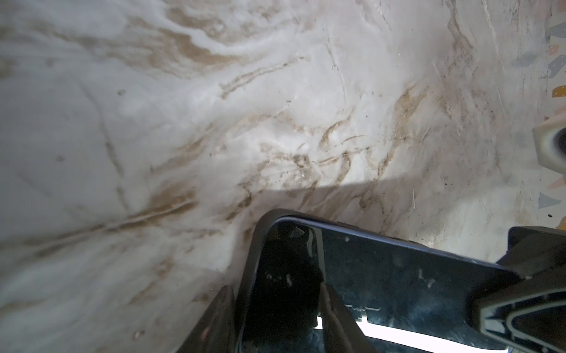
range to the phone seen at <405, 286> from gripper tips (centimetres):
6.9
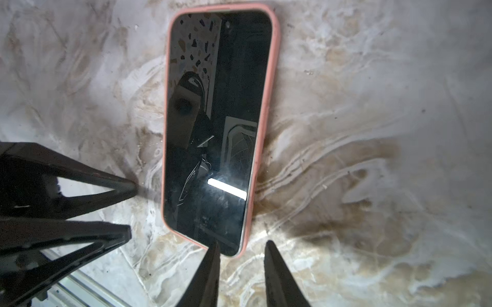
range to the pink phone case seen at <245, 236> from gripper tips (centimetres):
2.6
